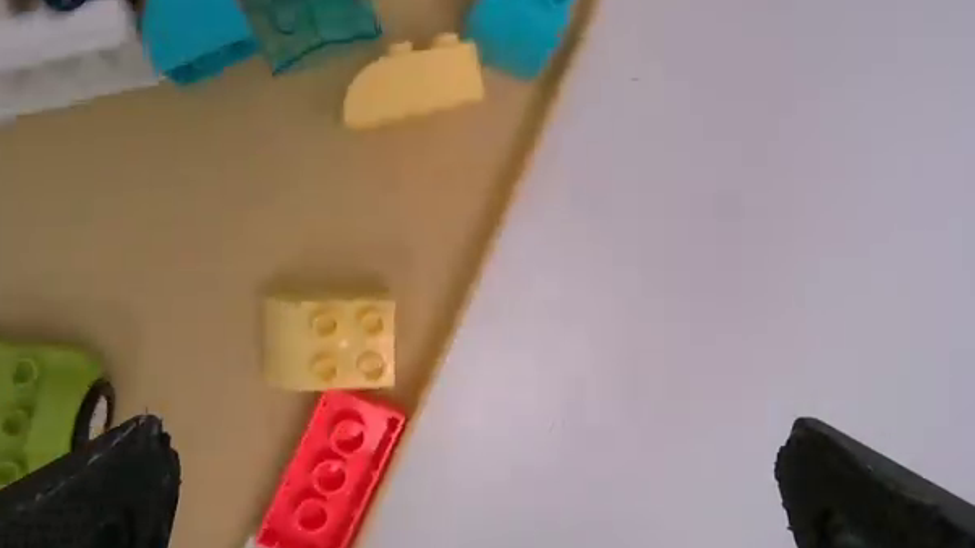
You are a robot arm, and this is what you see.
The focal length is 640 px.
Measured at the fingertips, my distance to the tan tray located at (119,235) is 18.5 centimeters.
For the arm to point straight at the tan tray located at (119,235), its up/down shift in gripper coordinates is 3.0 centimeters down.
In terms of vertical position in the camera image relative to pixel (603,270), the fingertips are further down.
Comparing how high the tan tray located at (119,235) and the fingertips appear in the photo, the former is higher.
